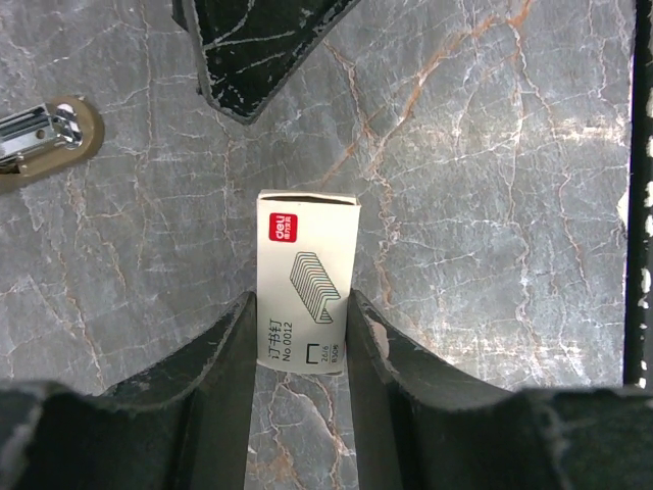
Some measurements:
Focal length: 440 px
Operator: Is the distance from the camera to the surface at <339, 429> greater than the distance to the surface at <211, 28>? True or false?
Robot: True.
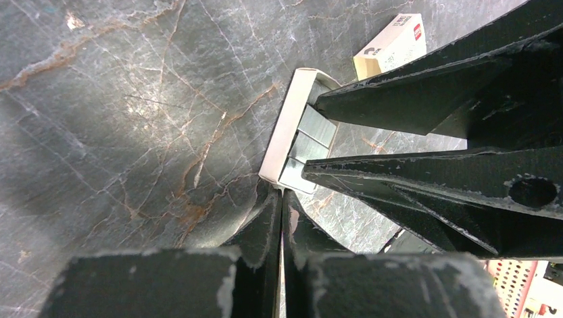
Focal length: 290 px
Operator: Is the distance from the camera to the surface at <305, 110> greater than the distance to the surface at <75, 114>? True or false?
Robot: True.
